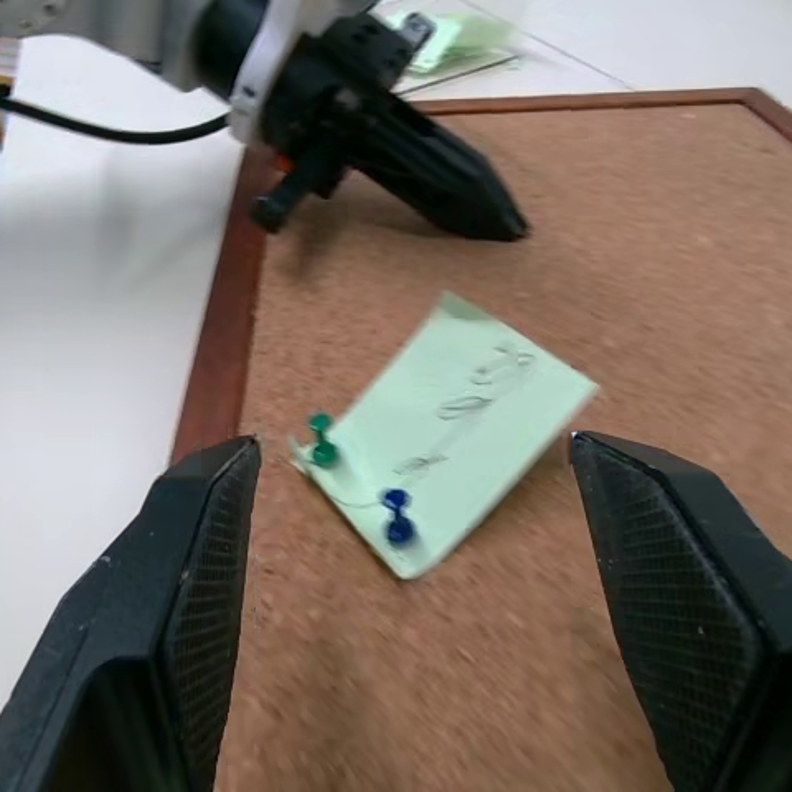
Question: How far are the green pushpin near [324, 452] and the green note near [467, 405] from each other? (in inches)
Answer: 1.6 in

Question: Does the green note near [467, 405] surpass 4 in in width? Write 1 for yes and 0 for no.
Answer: 0

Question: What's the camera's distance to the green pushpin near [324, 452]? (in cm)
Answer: 17.3 cm

